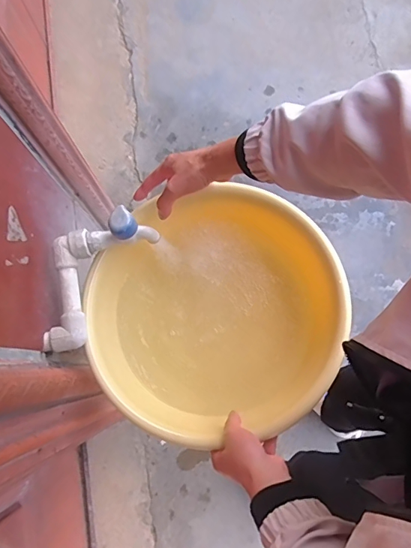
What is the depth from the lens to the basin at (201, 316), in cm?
66.2
